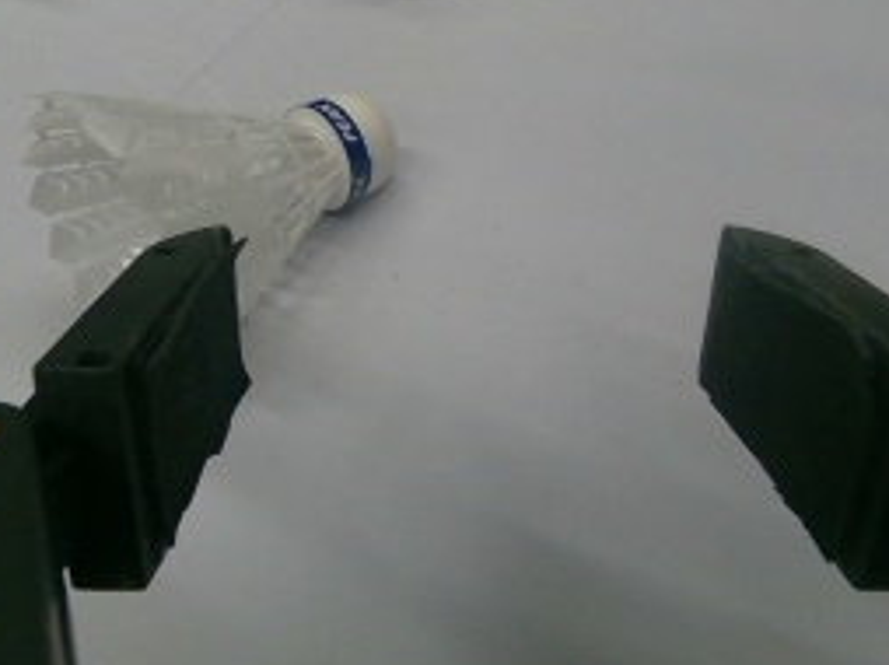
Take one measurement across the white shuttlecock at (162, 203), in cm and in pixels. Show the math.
Real size: about 6.9 cm
Opposite edges: (33, 203), (351, 203)
Apparent size = 351 - 33 = 318 px
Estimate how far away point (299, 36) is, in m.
0.248
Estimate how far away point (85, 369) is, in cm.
6.6
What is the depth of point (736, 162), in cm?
18.5
